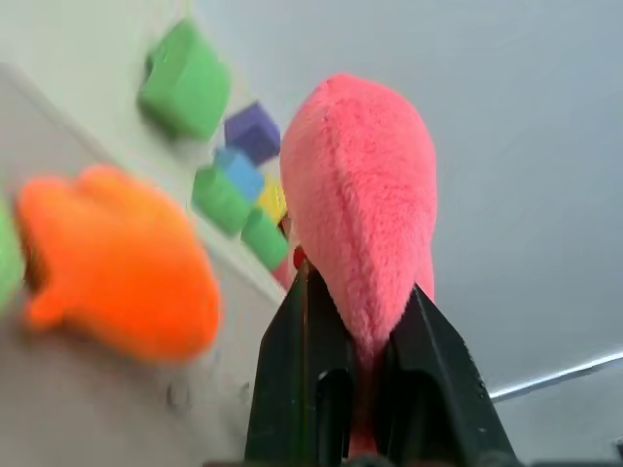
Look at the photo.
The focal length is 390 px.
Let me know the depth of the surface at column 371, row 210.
about 6.4 centimeters
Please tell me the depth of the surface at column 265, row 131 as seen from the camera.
about 40.3 centimeters
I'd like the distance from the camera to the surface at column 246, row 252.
about 34.4 centimeters
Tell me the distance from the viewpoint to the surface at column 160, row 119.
about 29.6 centimeters
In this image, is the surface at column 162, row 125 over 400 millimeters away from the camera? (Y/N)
N
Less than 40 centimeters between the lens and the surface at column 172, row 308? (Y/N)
Y
